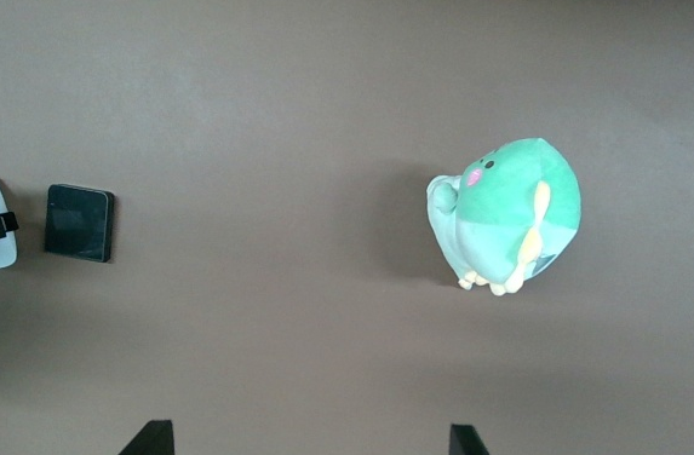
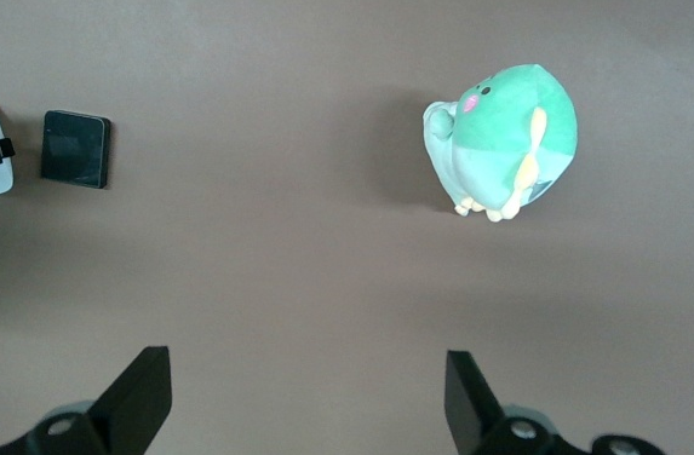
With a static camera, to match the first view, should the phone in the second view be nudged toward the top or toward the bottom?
toward the bottom
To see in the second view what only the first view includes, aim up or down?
up
